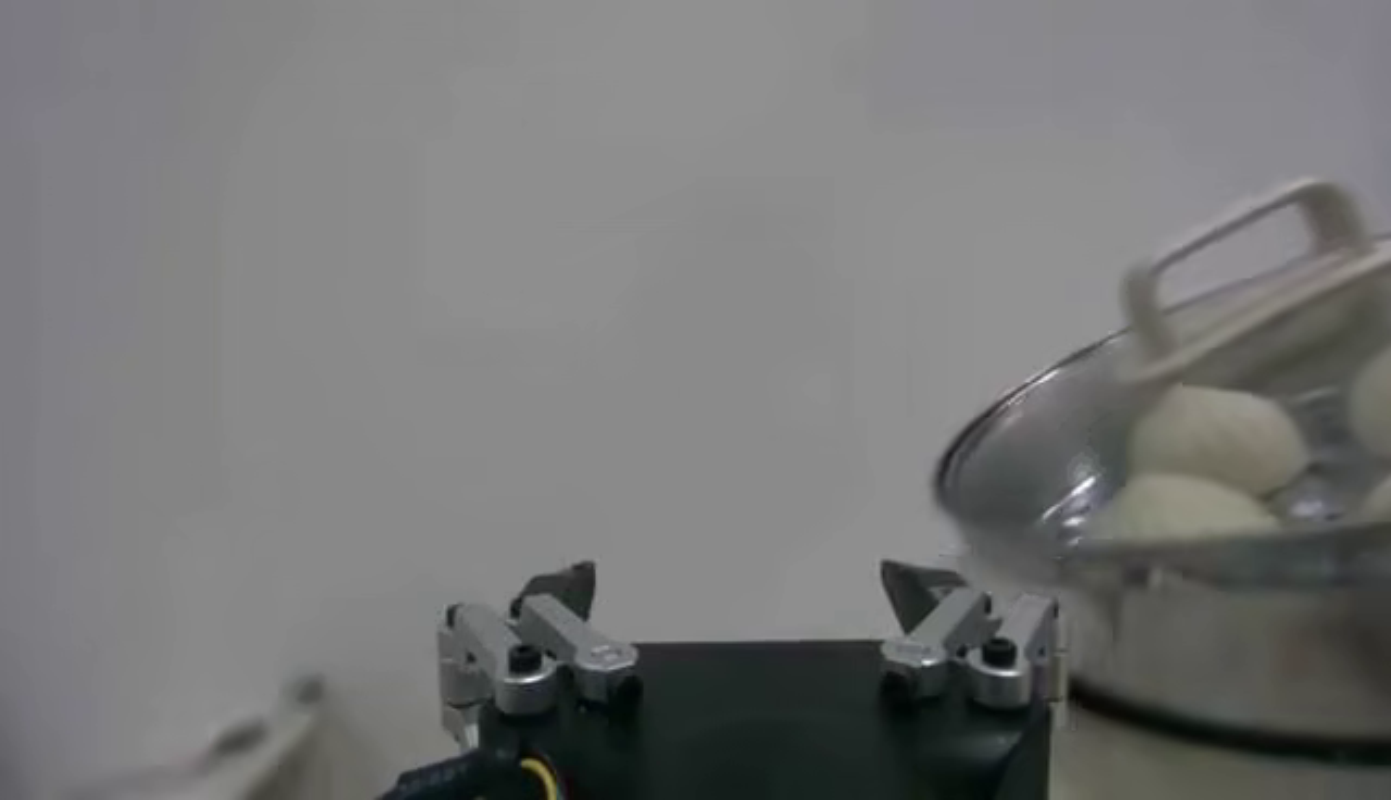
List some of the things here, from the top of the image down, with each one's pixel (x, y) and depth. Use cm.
white steamed bun: [1246, 442]; 33.9 cm
white steamed bun: [1155, 507]; 28.0 cm
metal steamer pot: [1279, 635]; 20.2 cm

